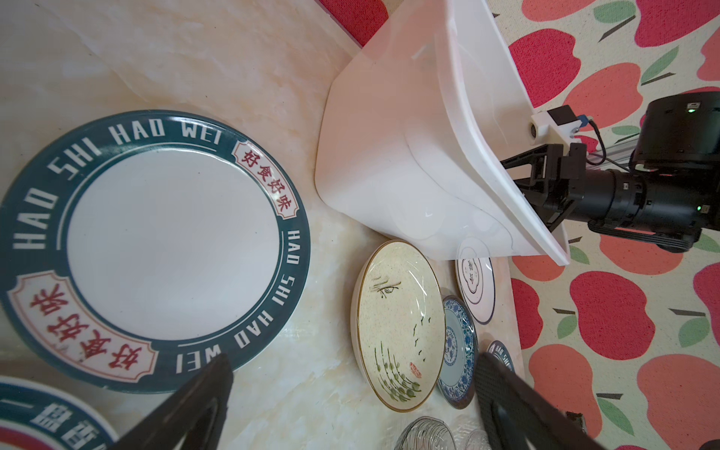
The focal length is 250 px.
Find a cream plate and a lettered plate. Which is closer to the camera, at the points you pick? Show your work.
Cream plate: pixel (398, 314), depth ≈ 32.9 cm
Lettered plate: pixel (156, 231), depth ≈ 17.4 cm
Depths: 17.4 < 32.9
Answer: lettered plate
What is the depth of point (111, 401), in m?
0.15
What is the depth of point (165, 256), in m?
0.17
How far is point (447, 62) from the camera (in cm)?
15.0
